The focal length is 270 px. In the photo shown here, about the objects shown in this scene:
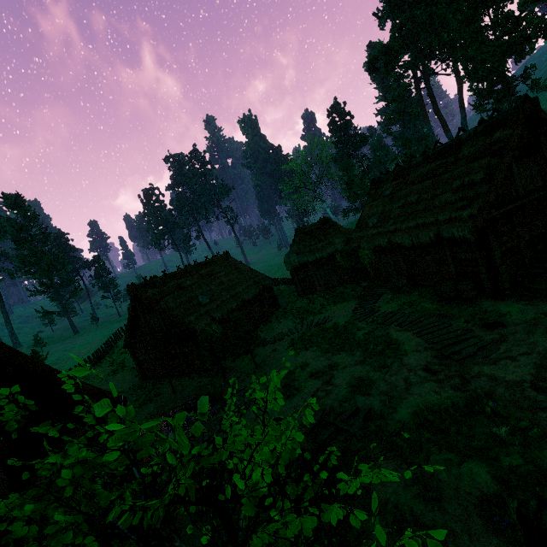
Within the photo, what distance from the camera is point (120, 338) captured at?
114 feet

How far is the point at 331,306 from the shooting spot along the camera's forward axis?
2086cm

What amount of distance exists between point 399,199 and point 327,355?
479 inches

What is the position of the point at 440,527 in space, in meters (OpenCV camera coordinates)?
(3.13, 4.76, 5.12)

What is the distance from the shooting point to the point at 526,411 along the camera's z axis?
6543mm

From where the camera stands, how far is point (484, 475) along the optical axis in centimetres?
553

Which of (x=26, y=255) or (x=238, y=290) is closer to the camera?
(x=238, y=290)

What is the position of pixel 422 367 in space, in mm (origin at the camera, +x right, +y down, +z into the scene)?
(5376, 3374, 9859)

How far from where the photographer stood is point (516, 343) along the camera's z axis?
8953mm

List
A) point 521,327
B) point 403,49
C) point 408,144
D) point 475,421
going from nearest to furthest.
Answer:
1. point 475,421
2. point 521,327
3. point 403,49
4. point 408,144

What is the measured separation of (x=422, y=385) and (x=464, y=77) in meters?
40.5

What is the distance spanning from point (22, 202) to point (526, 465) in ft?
265

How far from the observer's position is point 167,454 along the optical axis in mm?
2057

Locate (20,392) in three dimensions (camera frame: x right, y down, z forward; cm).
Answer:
(-505, 237, 545)

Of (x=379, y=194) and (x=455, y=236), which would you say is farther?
(x=379, y=194)

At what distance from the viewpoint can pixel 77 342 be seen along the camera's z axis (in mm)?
52344

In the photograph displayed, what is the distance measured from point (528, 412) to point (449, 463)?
7.83 ft

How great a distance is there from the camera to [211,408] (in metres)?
15.7

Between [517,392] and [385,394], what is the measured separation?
3.48m

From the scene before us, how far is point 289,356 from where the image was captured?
53.0ft

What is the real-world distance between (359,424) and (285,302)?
71.5 feet

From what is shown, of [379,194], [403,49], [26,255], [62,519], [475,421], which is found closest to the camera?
[62,519]
